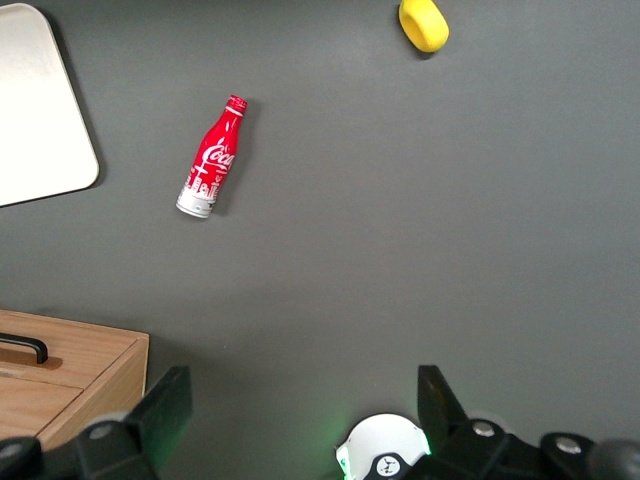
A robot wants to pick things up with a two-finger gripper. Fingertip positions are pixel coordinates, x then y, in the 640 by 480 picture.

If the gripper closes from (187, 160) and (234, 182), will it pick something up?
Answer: Yes

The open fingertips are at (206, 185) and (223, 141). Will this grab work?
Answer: No

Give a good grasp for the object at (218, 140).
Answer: [[195, 146], [238, 166]]

